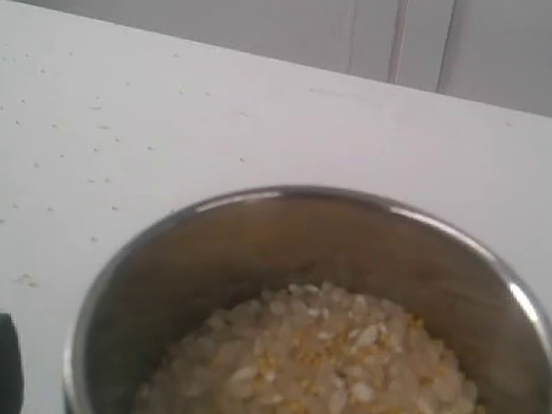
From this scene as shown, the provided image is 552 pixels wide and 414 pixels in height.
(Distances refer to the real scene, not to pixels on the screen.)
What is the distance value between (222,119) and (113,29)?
151 mm

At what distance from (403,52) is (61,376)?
66.2 centimetres

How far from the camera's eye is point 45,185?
0.259 m

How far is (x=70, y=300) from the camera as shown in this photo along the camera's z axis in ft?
0.665

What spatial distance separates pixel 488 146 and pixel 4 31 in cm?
32.2

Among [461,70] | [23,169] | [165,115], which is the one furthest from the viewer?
[461,70]

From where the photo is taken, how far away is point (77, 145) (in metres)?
0.286

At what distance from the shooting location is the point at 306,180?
0.854ft

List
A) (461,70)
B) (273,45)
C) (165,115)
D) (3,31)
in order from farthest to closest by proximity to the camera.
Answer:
(273,45) → (461,70) → (3,31) → (165,115)

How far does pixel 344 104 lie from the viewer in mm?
318

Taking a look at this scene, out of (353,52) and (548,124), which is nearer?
(548,124)

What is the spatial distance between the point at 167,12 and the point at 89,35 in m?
0.546

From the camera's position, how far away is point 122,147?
284 mm

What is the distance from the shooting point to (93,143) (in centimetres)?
28.8

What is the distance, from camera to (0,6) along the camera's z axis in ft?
1.463

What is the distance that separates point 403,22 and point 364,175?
526 millimetres

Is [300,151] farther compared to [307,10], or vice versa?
[307,10]

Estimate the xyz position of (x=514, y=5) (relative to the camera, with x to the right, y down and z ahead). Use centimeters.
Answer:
(26.0, -22.0, 66.4)

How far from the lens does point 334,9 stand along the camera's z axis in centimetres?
76.9

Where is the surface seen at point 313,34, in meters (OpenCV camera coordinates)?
(0.050, -0.230, 0.803)

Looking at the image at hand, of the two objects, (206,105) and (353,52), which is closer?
(206,105)

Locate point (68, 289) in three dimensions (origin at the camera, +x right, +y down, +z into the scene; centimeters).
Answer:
(-7.1, 2.8, 20.7)

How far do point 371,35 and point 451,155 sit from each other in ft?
1.724
